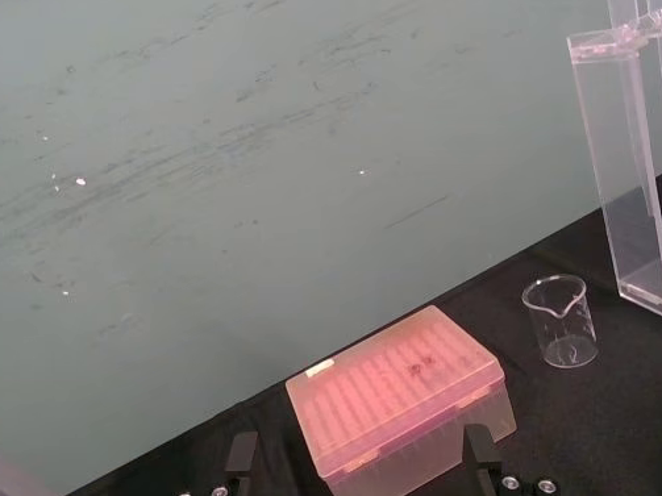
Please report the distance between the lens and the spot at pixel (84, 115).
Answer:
55.5 cm.
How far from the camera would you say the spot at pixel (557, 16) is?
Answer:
67.3 cm.
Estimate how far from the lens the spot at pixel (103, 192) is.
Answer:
58.2 cm.
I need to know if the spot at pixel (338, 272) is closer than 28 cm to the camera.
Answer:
No.
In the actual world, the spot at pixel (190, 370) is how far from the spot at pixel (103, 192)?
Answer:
24.8 cm.
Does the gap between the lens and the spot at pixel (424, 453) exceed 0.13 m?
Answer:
Yes.
